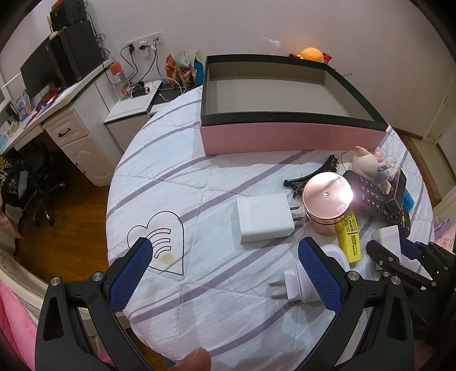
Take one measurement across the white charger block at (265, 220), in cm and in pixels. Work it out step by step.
Physical size ≈ 4.0 cm
Opposite edges: (263, 195), (268, 239)
Apparent size = √((268 - 263)² + (239 - 195)²) = 44 px
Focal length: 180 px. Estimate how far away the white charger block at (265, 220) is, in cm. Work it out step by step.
Depth = focal length · physical size / apparent size = 180 · 4.0 / 44 = 16.4 cm
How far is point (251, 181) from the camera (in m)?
0.194
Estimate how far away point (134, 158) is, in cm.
22.3
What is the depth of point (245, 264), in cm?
14.7
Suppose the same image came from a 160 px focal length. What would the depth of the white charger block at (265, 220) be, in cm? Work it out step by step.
Depth = focal length · physical size / apparent size = 160 · 4.0 / 44 = 14.5 cm
